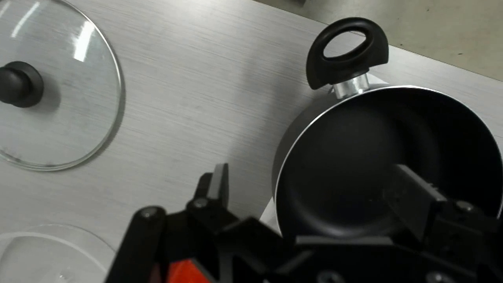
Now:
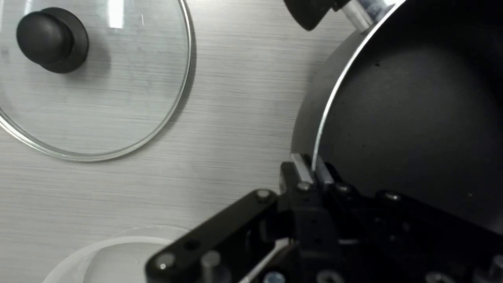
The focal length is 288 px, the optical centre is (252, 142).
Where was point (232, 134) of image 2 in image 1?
[140, 173]
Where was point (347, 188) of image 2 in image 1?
on the gripper
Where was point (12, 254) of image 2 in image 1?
out of view
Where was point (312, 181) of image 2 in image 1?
on the gripper
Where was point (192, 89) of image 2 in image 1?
[117, 135]
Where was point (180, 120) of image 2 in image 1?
[104, 154]
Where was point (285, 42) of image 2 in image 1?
[189, 120]
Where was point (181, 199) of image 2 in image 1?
[94, 211]
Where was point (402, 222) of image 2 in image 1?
on the gripper
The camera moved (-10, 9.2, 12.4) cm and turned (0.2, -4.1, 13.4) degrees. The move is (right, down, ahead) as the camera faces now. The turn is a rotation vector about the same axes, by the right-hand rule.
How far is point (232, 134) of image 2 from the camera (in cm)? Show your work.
Match in image 1: (140, 173)
Lens distortion: small
Corrected for the turn = (140, 173) rotated by (-0.2, 4.1, -13.4) degrees = (173, 195)
Disparity in y = 195 - 134 = 61 px
Pixels from centre = 195 - 142 = 53 px
Depth = (focal length * move down - pixels from centre * move ahead) / disparity = (288 * 9.2 - 53 * 12.4) / 61 = (2649.6 - 657.2) / 61 = 1992.4 / 61 = 32.7 cm
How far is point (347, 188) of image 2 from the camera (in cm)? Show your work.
Match in image 1: it moves with the camera, so can't triangulate
Depth ≈ 12.8 cm
